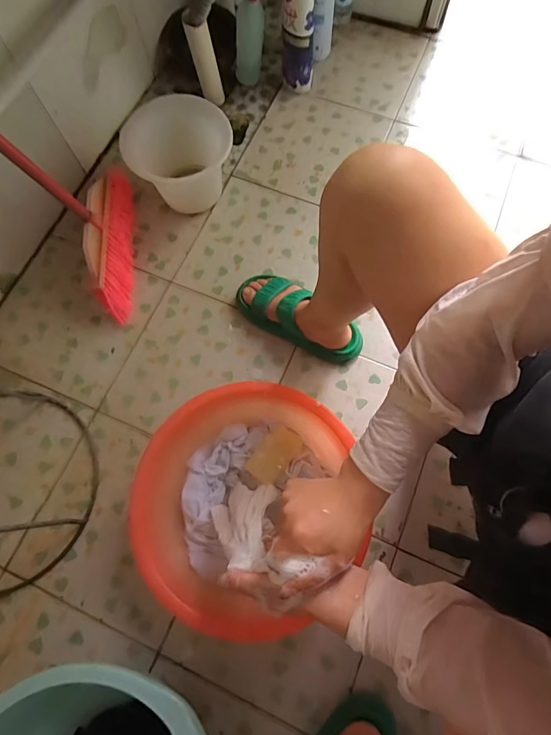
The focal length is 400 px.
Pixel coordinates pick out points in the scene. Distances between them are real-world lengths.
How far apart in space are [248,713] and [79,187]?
1.054 metres

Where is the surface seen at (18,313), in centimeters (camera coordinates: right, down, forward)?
(-51.5, -10.9, 80.9)

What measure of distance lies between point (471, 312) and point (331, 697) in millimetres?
634

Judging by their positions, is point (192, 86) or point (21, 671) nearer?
point (21, 671)

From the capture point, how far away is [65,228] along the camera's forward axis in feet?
2.917

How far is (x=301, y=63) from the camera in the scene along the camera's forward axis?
925mm

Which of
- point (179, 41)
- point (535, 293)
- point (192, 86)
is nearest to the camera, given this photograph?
point (535, 293)

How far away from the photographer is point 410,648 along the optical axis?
32.2cm

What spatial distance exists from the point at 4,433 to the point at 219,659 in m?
0.559

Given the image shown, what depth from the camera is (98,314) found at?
0.819 meters

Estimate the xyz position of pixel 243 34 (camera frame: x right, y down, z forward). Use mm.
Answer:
(-74, -771, 910)

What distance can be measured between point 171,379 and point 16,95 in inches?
22.88

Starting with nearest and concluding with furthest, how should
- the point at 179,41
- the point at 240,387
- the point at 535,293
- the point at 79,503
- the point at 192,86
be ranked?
the point at 535,293 → the point at 240,387 → the point at 79,503 → the point at 179,41 → the point at 192,86

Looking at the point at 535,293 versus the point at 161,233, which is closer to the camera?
the point at 535,293

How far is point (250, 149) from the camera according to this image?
0.940 meters

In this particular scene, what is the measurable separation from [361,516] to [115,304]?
62.3 cm

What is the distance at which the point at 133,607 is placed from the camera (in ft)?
2.209

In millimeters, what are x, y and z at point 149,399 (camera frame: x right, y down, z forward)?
(-244, 62, 776)

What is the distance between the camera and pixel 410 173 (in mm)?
344

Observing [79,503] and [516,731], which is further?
[79,503]

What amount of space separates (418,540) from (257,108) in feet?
3.372

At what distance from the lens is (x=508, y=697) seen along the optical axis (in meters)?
0.297

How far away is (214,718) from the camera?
609 mm
